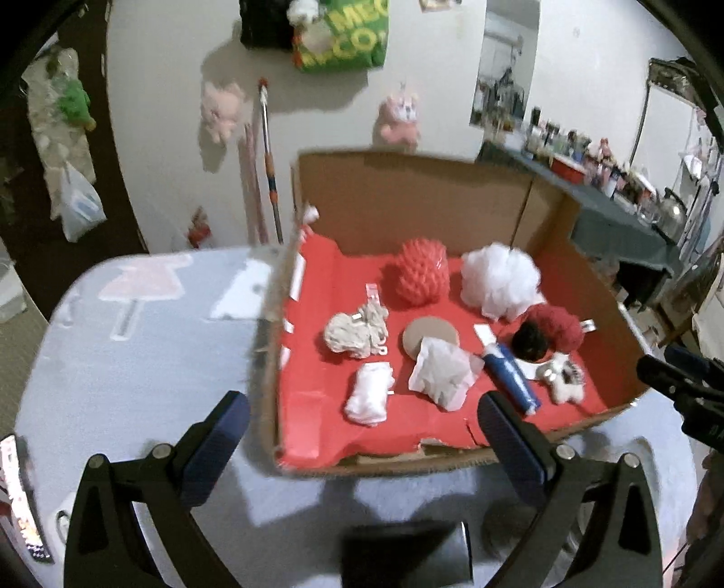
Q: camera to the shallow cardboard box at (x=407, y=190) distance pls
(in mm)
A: About 287 mm
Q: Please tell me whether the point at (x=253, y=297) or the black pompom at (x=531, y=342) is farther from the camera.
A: The point at (x=253, y=297)
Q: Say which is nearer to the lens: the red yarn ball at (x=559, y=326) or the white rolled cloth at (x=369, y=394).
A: The white rolled cloth
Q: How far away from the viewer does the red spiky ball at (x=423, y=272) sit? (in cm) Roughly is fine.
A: About 26 cm
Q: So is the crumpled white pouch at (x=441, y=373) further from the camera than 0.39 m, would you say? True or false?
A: False
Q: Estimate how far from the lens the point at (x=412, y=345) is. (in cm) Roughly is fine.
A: About 25 cm
